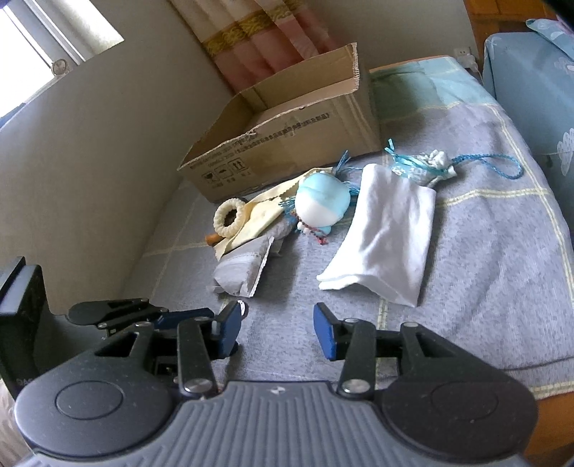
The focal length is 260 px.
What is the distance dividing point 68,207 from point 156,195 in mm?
192

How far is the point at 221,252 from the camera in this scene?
0.297 meters

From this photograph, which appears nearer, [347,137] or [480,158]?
[480,158]

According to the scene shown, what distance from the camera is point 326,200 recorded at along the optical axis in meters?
0.212

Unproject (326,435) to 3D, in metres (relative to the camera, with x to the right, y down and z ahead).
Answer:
(0.009, 0.036, 0.041)

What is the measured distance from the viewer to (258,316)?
22.6 cm

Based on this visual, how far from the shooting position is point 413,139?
247mm

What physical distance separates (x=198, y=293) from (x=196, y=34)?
79.5cm

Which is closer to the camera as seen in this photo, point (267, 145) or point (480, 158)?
point (480, 158)

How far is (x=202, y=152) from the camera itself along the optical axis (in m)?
0.377

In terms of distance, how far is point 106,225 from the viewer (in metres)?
0.399

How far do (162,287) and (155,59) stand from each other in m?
0.573

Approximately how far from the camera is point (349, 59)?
1.203ft

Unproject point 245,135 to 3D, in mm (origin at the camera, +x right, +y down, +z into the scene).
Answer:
(-35, -122, 275)

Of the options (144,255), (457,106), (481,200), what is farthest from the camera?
(144,255)

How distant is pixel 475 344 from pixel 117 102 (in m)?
0.647

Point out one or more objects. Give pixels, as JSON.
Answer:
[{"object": "bright window", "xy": [46, 53]}]

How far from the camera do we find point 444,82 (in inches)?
10.73
